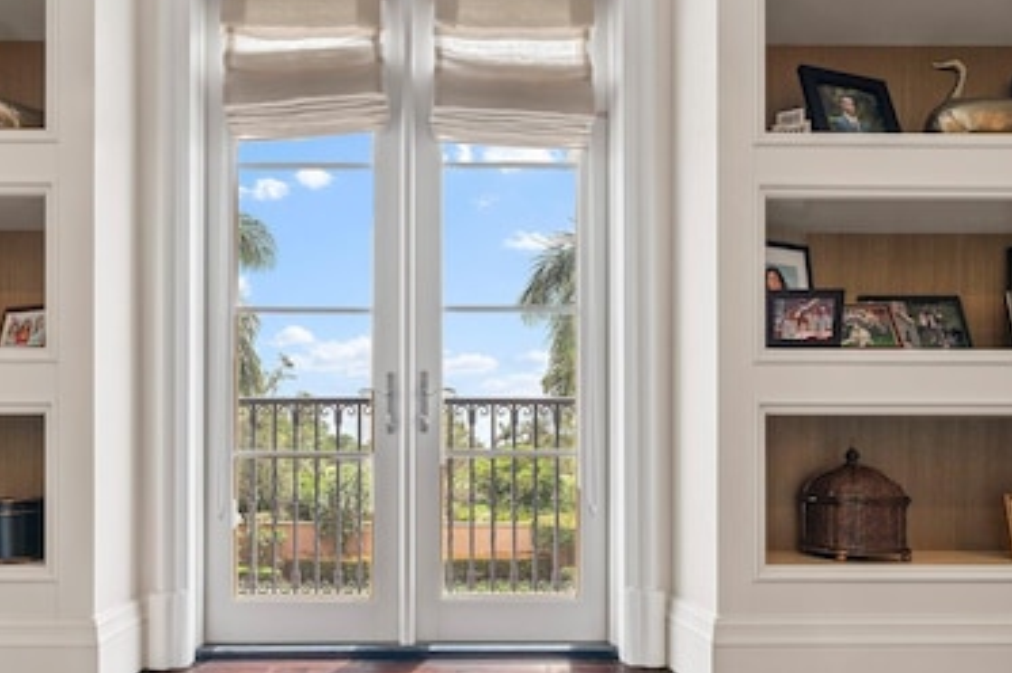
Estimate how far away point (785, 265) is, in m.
3.139
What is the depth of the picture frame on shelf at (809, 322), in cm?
292.6
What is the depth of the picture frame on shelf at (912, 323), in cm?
319.5
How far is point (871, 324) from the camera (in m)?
3.141
